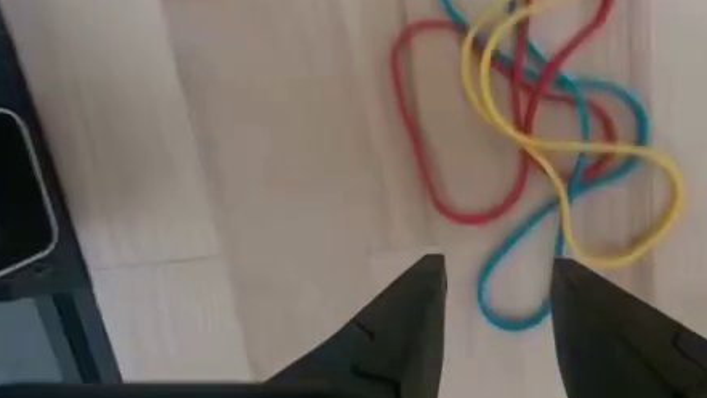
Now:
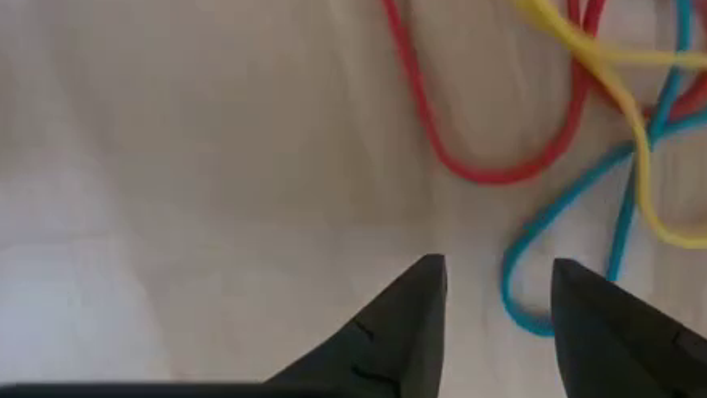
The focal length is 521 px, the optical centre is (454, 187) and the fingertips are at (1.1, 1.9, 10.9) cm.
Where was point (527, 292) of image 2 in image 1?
[496, 298]
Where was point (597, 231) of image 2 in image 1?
[541, 258]
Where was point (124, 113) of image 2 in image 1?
[238, 172]
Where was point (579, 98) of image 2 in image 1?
[523, 170]
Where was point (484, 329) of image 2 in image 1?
[468, 328]
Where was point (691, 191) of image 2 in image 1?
[600, 229]
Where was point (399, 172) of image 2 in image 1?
[410, 217]
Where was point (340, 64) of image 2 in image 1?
[373, 148]
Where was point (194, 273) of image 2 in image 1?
[274, 288]
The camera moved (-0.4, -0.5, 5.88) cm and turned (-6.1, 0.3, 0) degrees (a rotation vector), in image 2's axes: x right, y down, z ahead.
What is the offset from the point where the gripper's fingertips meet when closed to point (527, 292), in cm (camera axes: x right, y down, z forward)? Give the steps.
In image 1: (496, 298)
Lens distortion: small
Without the rotation = (496, 298) rotated by (6.1, -0.3, 0) degrees = (493, 241)
Disparity in y = 241 − 292 = -51 px
Pixels from centre = 241 − 187 = 54 px
Depth = (focal length × move down − pixels from centre × move ahead) ÷ disparity = (521 × (-0.5) − 54 × 5.88) ÷ (-51) = (-260.5 − 317.52) ÷ (-51) = -578.02 ÷ (-51) = 11.3 cm
Right of the camera = (x − centre x) × depth ÷ focal length = (527 − 454) × 11.3 ÷ 521 = 1.6 cm
Down from the camera = (y − centre y) × depth ÷ focal length = (292 − 187) × 11.3 ÷ 521 = 2.3 cm
From the fingertips = (right, down, depth) − fingertips = (1.6, 2.3, 11.3) − (1.1, 1.9, 10.9) = (0.5, 0.4, 0.4) cm
Between the fingers? yes
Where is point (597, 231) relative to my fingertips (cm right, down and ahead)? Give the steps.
In image 1: (541, 258)
Lens distortion: small
Without the rotation = (541, 258) rotated by (6.1, -0.3, 0) degrees = (537, 202)
Disparity in x = 537 − 597 = -60 px
Pixels from centre = 537 − 454 = 83 px
Depth = (focal length × move right − pixels from centre × move ahead) ÷ disparity = (521 × (-0.4) − 83 × 5.88) ÷ (-60) = (-208.4 − 488.04) ÷ (-60) = -696.44 ÷ (-60) = 11.6 cm
Right of the camera = (x − centre x) × depth ÷ focal length = (597 − 454) × 11.6 ÷ 521 = 3.2 cm
Down from the camera = (y − centre y) × depth ÷ focal length = (231 − 187) × 11.6 ÷ 521 = 1.0 cm
From the fingertips = (right, down, depth) − fingertips = (3.2, 1.0, 11.6) − (1.1, 1.9, 10.9) = (2.1, -0.9, 0.7) cm
Between the fingers? maybe
